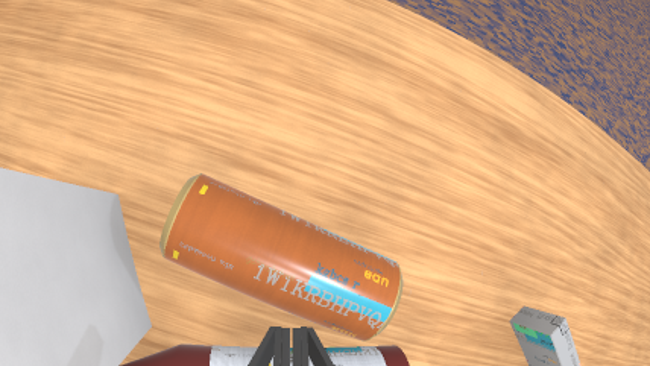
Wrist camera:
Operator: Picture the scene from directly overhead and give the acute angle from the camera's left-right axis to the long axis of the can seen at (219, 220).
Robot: Roughly 24 deg
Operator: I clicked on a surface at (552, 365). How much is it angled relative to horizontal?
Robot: Roughly 89 deg
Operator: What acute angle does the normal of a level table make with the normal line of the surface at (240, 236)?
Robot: Roughly 9 deg
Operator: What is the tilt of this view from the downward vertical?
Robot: Roughly 14 deg
